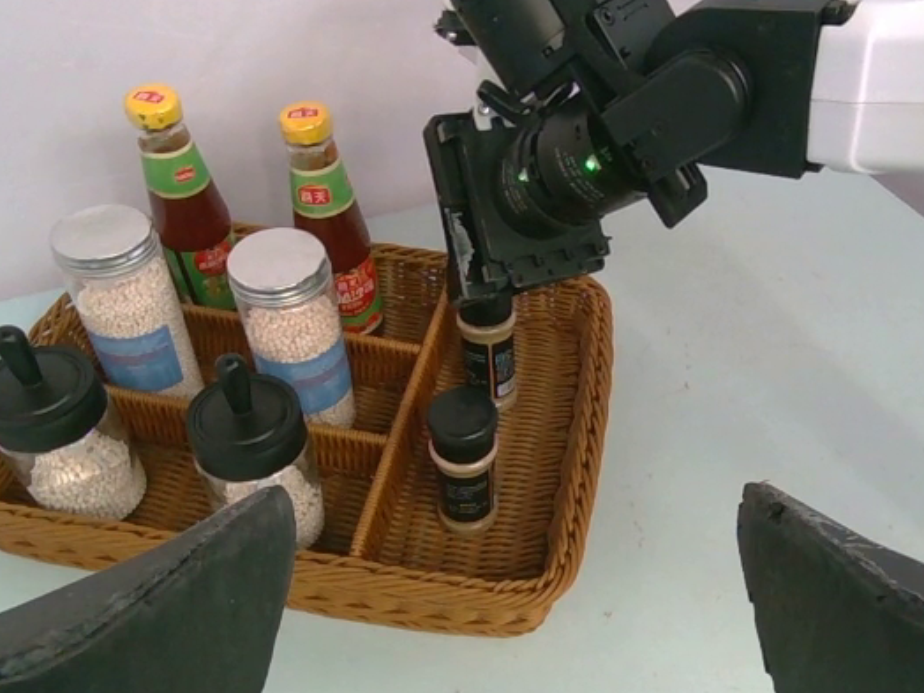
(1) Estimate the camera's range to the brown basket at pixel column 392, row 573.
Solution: 0.417 m
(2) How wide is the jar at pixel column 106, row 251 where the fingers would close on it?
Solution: 0.058 m
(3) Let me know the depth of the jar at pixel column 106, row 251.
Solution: 0.440 m
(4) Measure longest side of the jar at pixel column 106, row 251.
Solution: 0.124 m
